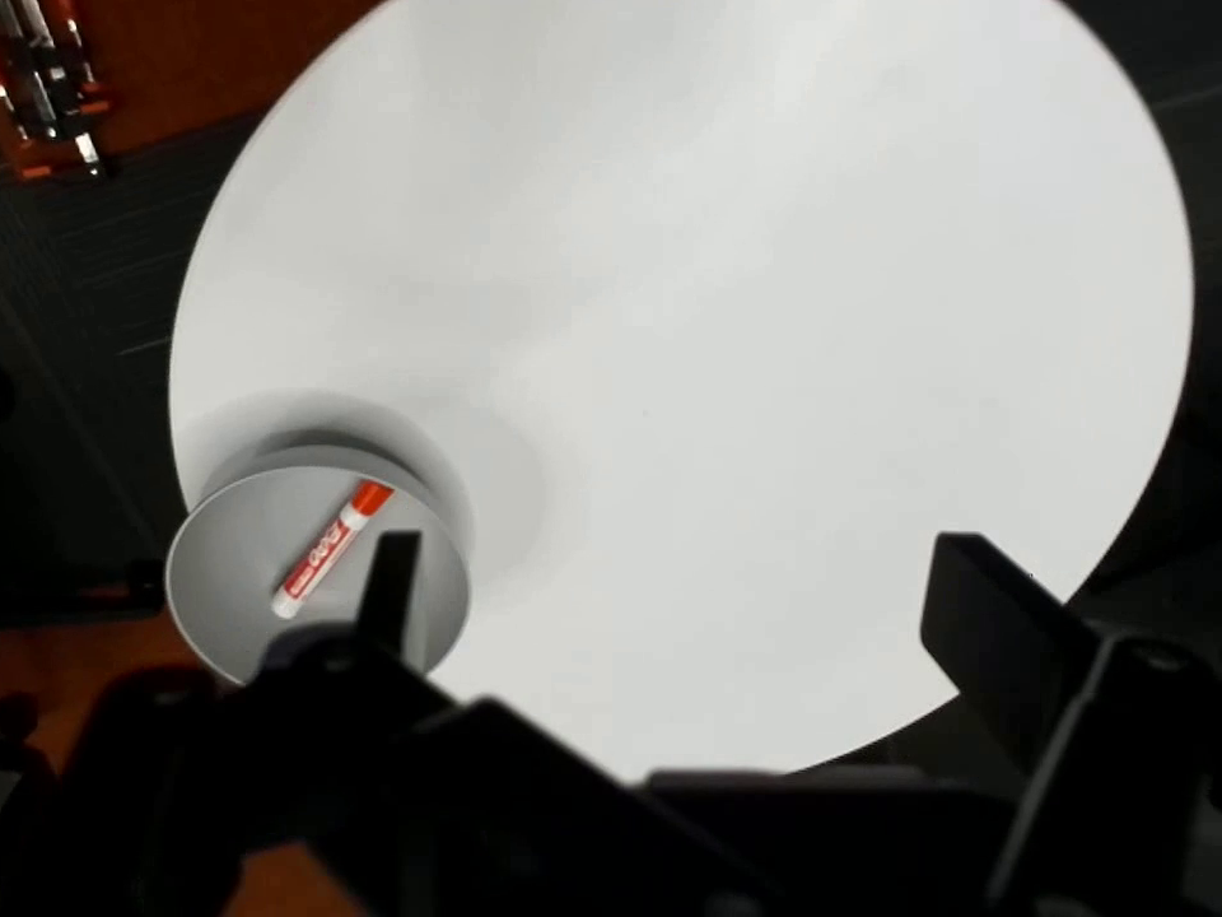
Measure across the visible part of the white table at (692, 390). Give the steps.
Real size ≈ 61.0 cm
Edge pixels: (169, 390), (1181, 390)
Size in the image = 1181 − 169 = 1012 px
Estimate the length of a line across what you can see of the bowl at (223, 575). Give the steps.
Real size ≈ 16.3 cm
Edge pixels: (165, 570), (461, 553)
Size in the image = √((461 − 165)² + (570 − 553)²) = 296 px
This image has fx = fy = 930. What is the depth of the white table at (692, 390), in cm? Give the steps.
Distance = focal length × real size / size in the image = 930 × 61.0 / 1012 = 56.1 cm
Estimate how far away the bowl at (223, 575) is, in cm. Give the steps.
Distance = focal length × real size / size in the image = 930 × 16.3 / 296 = 51.2 cm
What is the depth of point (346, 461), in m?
0.517
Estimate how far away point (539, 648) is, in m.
0.659
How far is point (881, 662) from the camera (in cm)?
68.0
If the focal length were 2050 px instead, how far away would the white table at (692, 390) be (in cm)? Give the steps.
Distance = focal length × real size / size in the image = 2050 × 61.0 / 1012 = 123.6 cm
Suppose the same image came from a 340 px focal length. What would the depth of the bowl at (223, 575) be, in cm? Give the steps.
Distance = focal length × real size / size in the image = 340 × 16.3 / 296 = 18.7 cm
